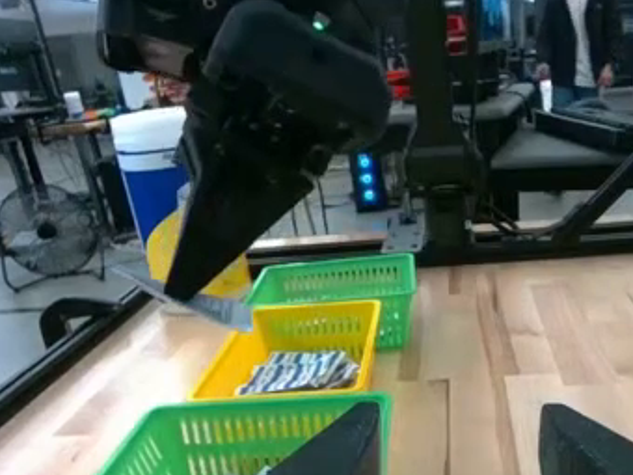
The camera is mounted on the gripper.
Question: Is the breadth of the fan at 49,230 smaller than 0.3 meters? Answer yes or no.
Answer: No

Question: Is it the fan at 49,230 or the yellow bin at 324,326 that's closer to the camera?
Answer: yellow bin

